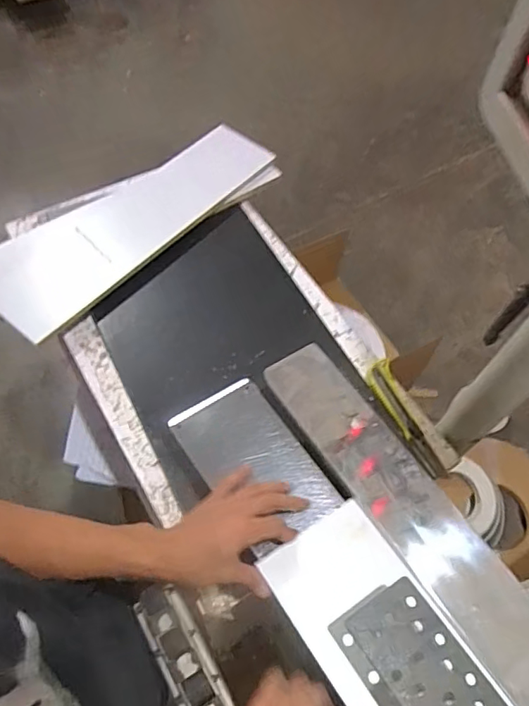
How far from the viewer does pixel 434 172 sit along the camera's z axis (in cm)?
228.8

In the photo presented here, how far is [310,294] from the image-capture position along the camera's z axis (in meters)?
0.896

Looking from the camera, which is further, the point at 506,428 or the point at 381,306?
the point at 381,306

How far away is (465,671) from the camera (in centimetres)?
46.4

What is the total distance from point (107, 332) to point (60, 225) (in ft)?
0.720

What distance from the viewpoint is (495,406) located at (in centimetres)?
67.1

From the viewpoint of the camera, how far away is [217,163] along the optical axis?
0.976m

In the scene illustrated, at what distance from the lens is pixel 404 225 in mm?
2146

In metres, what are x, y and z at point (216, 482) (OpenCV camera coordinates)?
(-0.056, 0.152, 0.601)

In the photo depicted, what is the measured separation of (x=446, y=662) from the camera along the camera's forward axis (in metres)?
0.467

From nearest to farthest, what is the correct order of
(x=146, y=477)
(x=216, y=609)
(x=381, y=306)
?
(x=216, y=609), (x=146, y=477), (x=381, y=306)

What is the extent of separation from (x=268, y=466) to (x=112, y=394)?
27.6 centimetres

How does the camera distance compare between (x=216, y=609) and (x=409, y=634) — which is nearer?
(x=409, y=634)

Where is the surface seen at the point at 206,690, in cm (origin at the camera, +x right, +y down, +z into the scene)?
(-5.9, 34.2, 50.2)

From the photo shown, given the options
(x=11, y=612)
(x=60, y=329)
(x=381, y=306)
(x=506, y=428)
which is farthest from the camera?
(x=381, y=306)

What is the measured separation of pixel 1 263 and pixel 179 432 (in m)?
0.436

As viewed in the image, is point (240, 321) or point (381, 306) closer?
point (240, 321)

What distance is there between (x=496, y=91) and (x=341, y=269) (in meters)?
1.523

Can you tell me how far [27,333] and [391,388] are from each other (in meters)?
0.553

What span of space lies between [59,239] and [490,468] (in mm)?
1218

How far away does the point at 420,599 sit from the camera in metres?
0.497

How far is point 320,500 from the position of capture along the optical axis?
0.612m

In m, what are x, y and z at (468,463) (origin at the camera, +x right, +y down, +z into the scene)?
(0.542, 0.297, 1.404)
